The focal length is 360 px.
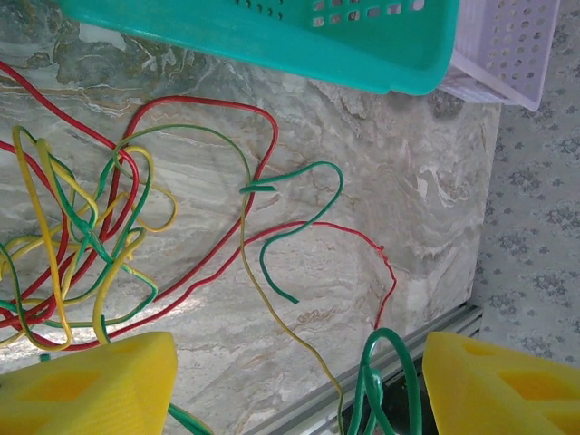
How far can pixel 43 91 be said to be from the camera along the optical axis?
0.546 feet

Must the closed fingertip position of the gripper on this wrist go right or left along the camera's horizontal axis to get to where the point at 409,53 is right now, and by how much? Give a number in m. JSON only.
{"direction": "right", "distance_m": 0.067}

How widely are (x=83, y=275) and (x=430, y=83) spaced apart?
0.724 feet

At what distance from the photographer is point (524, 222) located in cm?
62.1

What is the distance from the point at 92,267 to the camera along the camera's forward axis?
19.5 centimetres

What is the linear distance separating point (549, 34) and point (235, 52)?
0.455 m

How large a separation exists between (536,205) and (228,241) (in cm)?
58.3

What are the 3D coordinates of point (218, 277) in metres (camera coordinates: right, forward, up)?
(-0.054, 0.254, -0.043)

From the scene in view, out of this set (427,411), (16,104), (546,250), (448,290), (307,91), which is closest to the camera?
(16,104)

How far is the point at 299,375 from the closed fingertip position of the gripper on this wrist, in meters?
0.269

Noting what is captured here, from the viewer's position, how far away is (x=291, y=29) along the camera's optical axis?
0.420 ft

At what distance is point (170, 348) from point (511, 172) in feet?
2.266

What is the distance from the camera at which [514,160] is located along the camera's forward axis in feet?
2.049

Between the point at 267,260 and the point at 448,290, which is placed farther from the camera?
the point at 448,290

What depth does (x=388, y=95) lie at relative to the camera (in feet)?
1.153

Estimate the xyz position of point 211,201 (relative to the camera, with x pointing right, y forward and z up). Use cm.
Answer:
(-5.6, 23.9, 1.1)

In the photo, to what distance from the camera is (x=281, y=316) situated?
1.000 feet

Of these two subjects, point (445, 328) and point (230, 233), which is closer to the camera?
point (230, 233)

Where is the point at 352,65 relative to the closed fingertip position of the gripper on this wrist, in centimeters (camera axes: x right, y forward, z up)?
(2.4, 6.1, 10.1)

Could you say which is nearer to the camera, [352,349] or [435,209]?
[352,349]

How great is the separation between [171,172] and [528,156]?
2.047ft

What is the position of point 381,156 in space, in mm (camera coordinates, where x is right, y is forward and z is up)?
(89, 363, 63)

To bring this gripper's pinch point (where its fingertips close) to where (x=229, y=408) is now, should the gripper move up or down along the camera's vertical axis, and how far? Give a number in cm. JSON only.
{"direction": "down", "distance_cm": 11.8}

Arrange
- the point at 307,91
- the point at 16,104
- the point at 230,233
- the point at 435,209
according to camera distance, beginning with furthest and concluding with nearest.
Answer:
the point at 435,209 → the point at 307,91 → the point at 230,233 → the point at 16,104

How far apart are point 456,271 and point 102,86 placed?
538 mm

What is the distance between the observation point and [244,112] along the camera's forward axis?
243 millimetres

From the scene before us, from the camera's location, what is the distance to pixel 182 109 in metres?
0.214
